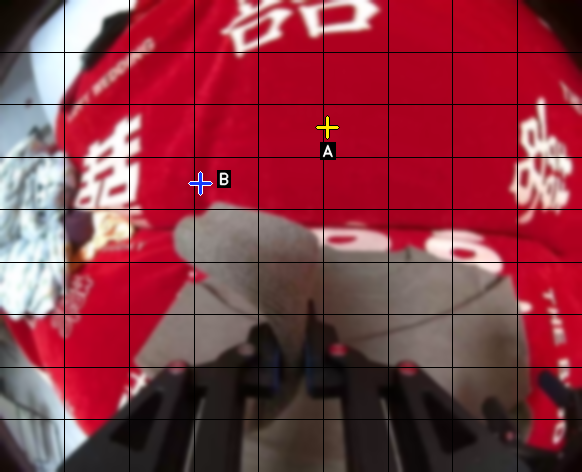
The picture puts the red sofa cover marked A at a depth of 245 mm.
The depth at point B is 350 mm.
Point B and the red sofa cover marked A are 230 mm apart.
